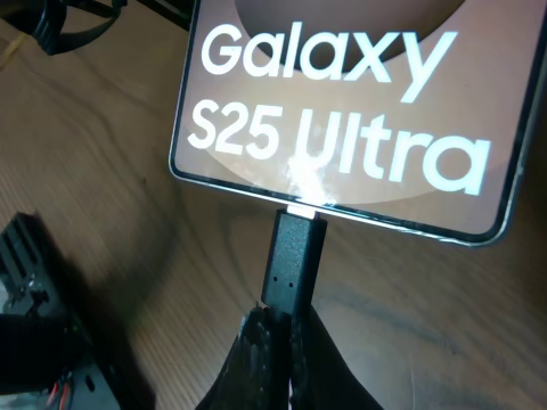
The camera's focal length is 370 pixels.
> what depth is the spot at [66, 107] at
roughly 0.507 metres
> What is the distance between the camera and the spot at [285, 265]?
roughly 0.086 metres
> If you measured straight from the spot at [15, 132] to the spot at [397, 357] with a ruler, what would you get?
roughly 0.596 metres
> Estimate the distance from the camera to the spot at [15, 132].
roughly 0.545 metres
